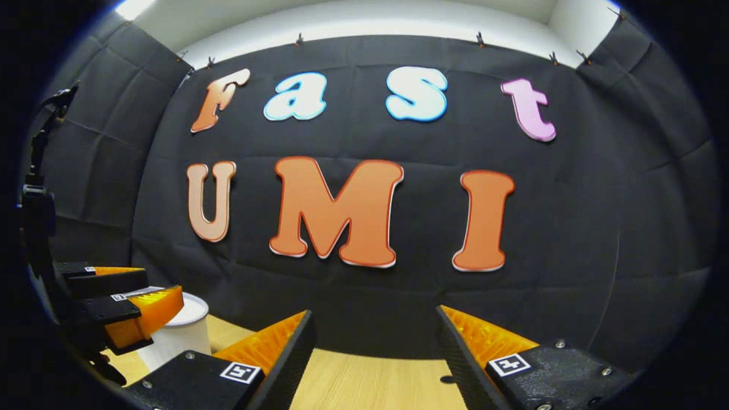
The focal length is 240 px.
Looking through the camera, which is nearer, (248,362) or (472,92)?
(248,362)

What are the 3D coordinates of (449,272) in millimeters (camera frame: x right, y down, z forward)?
(194, 174, 495)

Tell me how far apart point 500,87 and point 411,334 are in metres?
0.784

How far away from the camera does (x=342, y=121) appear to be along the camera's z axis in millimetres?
555

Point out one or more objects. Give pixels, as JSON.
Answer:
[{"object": "desktop", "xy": [386, 393]}, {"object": "bin", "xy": [181, 334]}]

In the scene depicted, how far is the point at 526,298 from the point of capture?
1.506 feet

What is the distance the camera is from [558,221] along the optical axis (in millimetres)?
465

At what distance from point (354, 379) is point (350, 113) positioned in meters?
0.749

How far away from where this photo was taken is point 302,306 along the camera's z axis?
542 mm

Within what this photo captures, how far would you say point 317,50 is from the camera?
581 mm

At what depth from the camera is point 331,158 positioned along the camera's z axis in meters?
0.545

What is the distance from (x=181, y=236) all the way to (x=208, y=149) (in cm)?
32.9

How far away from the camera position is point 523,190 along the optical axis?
1.595 feet

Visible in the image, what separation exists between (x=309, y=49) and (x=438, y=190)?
24.69 inches

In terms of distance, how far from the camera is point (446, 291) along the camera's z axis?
1.618 feet

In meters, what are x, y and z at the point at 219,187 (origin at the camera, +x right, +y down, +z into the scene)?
(-0.411, -0.055, 0.581)

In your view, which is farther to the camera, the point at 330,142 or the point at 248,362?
the point at 330,142
